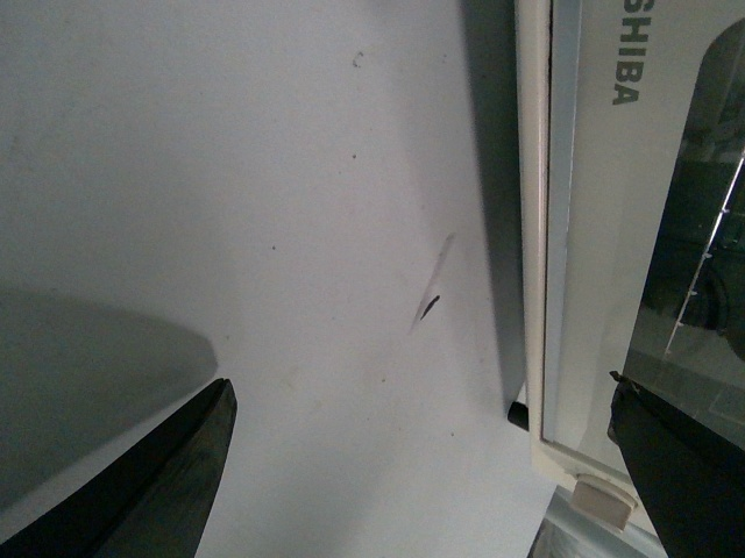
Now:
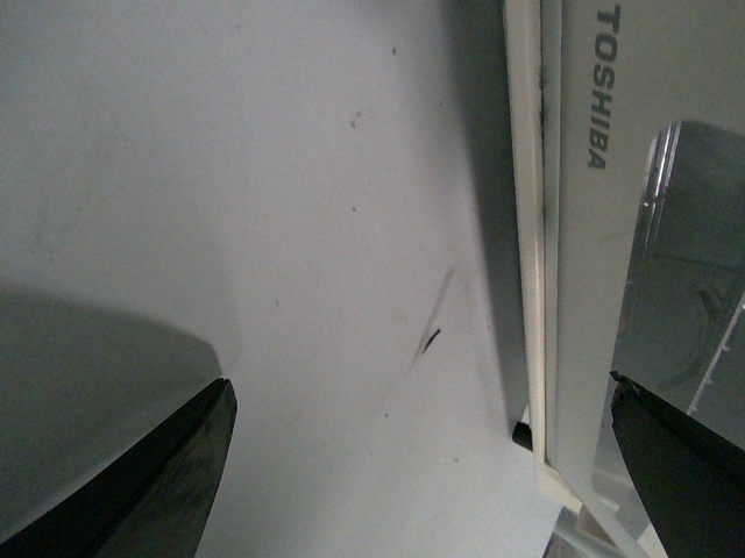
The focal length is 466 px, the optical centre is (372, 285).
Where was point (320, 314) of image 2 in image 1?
[318, 264]
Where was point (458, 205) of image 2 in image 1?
[460, 165]
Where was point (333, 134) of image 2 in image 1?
[334, 70]
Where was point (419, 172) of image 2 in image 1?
[422, 125]
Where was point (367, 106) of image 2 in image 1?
[369, 45]
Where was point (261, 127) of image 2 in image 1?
[258, 51]
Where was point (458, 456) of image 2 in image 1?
[454, 431]
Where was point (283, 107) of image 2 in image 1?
[282, 32]
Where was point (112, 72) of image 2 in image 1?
out of view
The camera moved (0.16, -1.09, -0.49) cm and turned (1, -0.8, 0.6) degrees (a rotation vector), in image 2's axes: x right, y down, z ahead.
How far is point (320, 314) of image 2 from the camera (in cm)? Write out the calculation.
Match in image 1: (318, 264)
Lens distortion: small
With the camera's turn undone = (318, 264) rotated by (-1, 0.8, -0.6) degrees = (324, 273)
Shift in y = 273 - 314 = -41 px
Pixels from centre = 273 - 285 = -12 px
Depth = (focal length × move down - pixels from centre × move ahead) / shift = (466 × (-1.09) - (-12) × (-0.49)) / (-41) = (-507.94 - 5.88) / (-41) = -513.82 / (-41) = 12.5 cm
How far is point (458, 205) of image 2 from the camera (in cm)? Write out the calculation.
Match in image 1: (460, 165)
Lens distortion: small
With the camera's turn undone = (460, 165) rotated by (-1, 0.8, -0.6) degrees = (465, 172)
Shift in y = 172 - 205 = -33 px
Pixels from centre = 172 - 285 = -113 px
Depth = (focal length × move down - pixels from centre × move ahead) / shift = (466 × (-1.09) - (-113) × (-0.49)) / (-33) = (-507.94 - 55.37) / (-33) = -563.31 / (-33) = 17.1 cm
